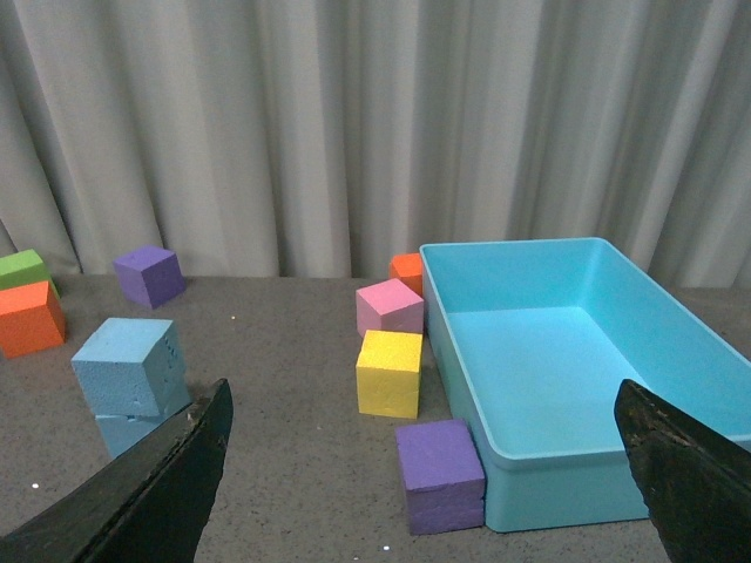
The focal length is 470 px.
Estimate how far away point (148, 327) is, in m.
0.398
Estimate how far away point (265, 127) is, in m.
0.633
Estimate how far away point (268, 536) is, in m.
0.362
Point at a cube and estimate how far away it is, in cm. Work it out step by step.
Position in the image: (439, 462)
Edge pixels: (434, 422), (451, 530)
Size in pixels = √((451 − 434)² + (530 − 422)²) = 109 px
Real size ≈ 8.2 cm
Distance = focal length × real size ÷ size in pixels = 470 × 8.2 ÷ 109 = 35.4 cm
